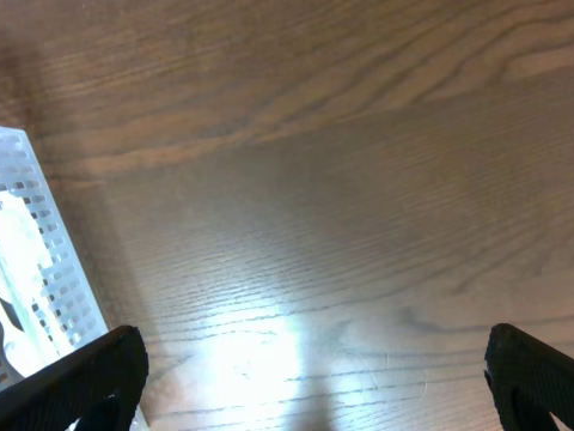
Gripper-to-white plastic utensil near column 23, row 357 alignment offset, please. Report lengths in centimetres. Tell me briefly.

Slide 27.5 centimeters left and 20.7 centimeters down.

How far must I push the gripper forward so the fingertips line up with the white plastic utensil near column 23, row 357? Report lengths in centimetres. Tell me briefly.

20.4 centimeters forward.

